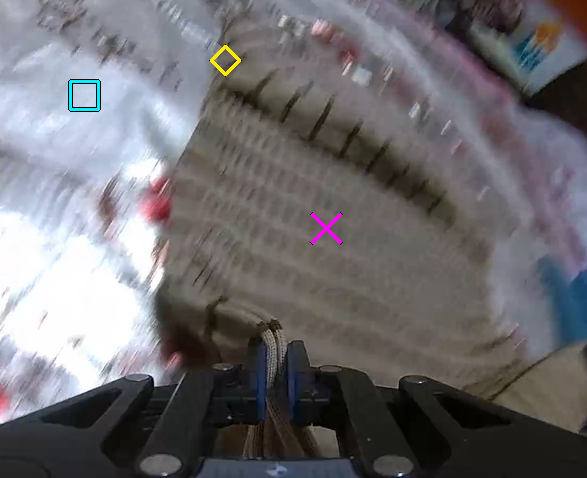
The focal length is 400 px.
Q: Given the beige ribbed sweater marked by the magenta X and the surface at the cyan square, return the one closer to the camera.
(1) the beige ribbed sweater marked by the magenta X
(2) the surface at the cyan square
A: (2) the surface at the cyan square
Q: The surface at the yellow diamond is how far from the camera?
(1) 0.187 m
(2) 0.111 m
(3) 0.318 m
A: (3) 0.318 m
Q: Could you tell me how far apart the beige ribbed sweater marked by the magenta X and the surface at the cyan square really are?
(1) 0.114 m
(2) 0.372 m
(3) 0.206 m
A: (3) 0.206 m
